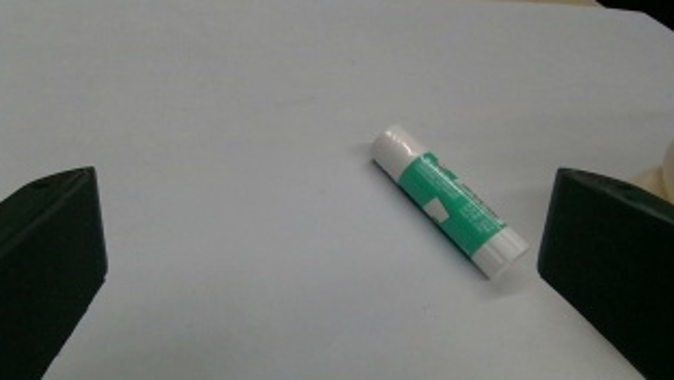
**does pixel 420,35 exceed 40 inches in distance from the camera
Reply YES or NO.**
NO

**Which is further into the scene, pixel 176,219 or pixel 504,20?**
pixel 504,20

**Is pixel 91,130 further away from the camera than pixel 63,357? Reply YES or NO.**
YES

**what is distance between pixel 176,219 and pixel 420,35
[inches] Digits only.**
11.2

**Let me know the depth of pixel 284,163. [inches] Digits only.**
10.4

